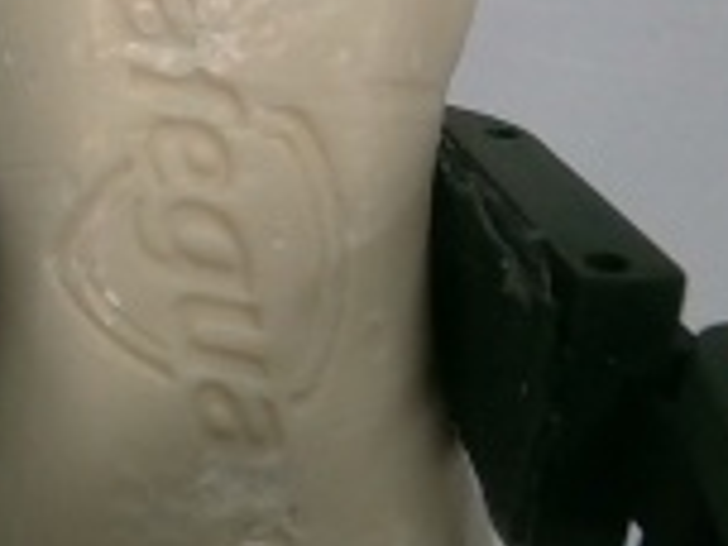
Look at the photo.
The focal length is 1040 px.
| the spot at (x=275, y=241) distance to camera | 0.075 m |
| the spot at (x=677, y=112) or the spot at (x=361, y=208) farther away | The spot at (x=677, y=112) |
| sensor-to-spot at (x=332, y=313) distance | 0.078 m |
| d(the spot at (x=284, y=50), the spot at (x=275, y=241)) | 0.014 m |
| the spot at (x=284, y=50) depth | 0.074 m |
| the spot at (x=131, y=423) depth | 0.074 m |
